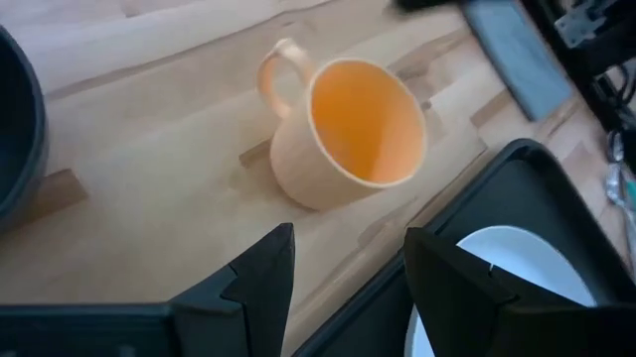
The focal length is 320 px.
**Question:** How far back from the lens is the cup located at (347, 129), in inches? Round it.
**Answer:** 10

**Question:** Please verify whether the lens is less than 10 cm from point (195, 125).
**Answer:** nope

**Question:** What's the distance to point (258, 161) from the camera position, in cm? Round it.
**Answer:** 26

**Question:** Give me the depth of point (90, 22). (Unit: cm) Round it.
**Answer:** 23

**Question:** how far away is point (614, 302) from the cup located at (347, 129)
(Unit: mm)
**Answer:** 423

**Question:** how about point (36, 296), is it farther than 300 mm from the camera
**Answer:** nope

